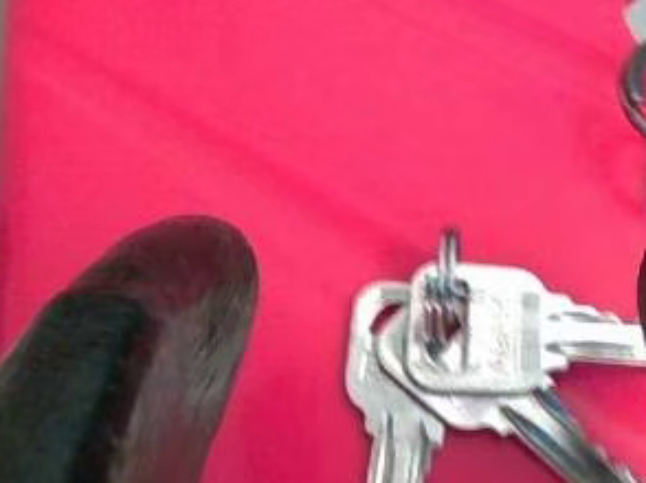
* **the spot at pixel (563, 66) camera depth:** 143 mm.
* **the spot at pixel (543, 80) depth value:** 143 mm.
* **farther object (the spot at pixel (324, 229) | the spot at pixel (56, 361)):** The spot at pixel (324, 229).
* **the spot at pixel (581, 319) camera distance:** 121 mm.
